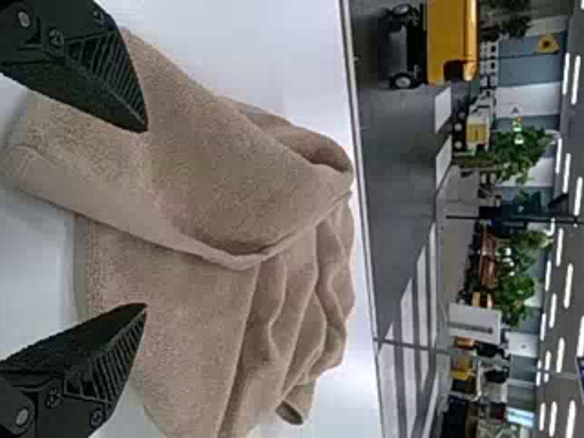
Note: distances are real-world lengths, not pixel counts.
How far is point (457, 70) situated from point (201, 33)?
3.76m

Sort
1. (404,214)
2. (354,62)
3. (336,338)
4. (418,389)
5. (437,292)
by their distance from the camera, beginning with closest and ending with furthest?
(336,338) → (354,62) → (404,214) → (418,389) → (437,292)

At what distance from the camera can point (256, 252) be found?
0.30 metres

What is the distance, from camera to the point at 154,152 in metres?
0.26

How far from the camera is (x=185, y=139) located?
265mm

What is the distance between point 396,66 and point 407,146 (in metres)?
0.97

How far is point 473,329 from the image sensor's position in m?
6.95

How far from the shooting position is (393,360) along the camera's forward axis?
4265mm

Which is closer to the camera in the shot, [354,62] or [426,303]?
[354,62]

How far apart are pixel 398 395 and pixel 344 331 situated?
15.347 ft

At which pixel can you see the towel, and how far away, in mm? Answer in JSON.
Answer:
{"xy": [212, 192], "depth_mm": 280}

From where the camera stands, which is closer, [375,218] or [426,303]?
[375,218]

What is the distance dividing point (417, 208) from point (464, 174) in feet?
13.55

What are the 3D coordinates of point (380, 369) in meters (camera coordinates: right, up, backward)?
(0.868, -1.472, -3.848)

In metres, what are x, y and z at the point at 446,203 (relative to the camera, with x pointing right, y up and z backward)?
(2.661, 0.269, -6.761)

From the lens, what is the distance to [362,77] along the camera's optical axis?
315.4cm

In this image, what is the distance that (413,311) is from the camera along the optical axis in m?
5.17

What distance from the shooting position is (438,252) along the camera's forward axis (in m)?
6.78
